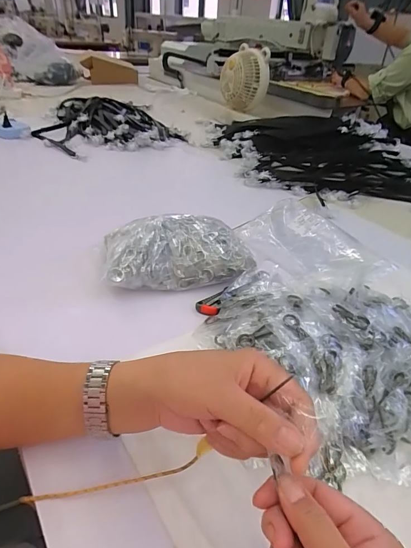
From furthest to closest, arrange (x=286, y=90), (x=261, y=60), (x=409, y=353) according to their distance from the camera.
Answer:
(x=286, y=90) > (x=261, y=60) > (x=409, y=353)

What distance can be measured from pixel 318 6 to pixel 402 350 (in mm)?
1671

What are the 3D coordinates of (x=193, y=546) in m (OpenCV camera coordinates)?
(-0.010, 0.224, 0.281)

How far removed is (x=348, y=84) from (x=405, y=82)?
0.269 meters

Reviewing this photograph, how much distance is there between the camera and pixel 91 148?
3.699 ft

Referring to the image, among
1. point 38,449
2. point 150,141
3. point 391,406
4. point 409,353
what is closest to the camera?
point 38,449

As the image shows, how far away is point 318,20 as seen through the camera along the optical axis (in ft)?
5.142

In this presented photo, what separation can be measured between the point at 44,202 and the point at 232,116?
81.2 cm

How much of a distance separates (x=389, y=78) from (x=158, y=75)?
1.369 metres

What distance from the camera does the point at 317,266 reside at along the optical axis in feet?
1.904

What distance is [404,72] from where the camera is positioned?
124.9 centimetres

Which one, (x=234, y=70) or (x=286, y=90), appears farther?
(x=286, y=90)

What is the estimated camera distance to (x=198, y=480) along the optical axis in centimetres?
30.8

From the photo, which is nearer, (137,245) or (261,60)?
(137,245)

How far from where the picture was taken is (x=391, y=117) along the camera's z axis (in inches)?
56.08

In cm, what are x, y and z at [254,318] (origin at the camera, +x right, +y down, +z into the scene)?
(6.6, 5.9, 45.1)

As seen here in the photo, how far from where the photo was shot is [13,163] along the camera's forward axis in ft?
3.874

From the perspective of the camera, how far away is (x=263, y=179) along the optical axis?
3.048 ft

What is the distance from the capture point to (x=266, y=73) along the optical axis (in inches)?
51.75

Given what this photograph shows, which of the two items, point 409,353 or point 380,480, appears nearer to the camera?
point 380,480

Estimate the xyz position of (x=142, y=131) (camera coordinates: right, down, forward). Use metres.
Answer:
(-0.221, -0.497, 1.185)

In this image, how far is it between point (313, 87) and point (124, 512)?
70.17 inches

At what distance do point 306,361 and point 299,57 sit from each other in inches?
74.45
